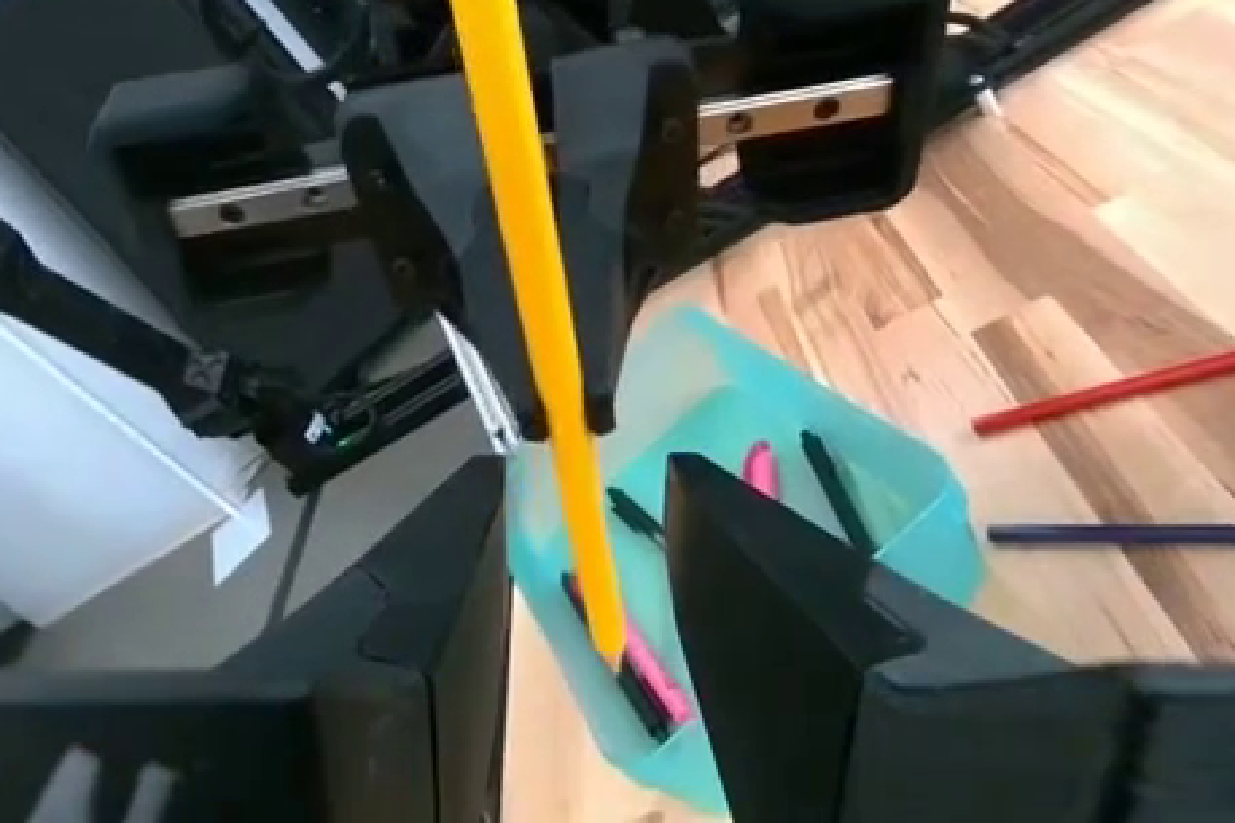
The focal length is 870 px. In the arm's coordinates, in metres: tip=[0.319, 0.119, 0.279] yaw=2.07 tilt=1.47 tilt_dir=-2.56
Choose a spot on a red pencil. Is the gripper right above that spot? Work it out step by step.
Red pencil: pixel (1171, 380)
Going straight down, the gripper lands: below the picture
Error right in the picture: about 0.147 m
Error up in the picture: about 0.249 m
Picture right, in the arm's axes = (cos(yaw), sin(yaw)) = (cos(2.07), sin(2.07)) = (-0.479, 0.878)
Picture up, in the arm's axes = (-sin(yaw), cos(yaw)) = (-0.878, -0.479)
Move = error right * picture right + error up * picture up = 0.147 * (-0.479, 0.878) + 0.249 * (-0.878, -0.479) = (-0.289, 0.010) m
Target = tip + move = (0.319, 0.119) + (-0.289, 0.010) = (0.030, 0.129) m
Length of the move = sqrt((-0.289)^2 + 0.010^2) = 0.289 m
Lined up (within 0.02 m)? 0.289 >= 0.02, so no
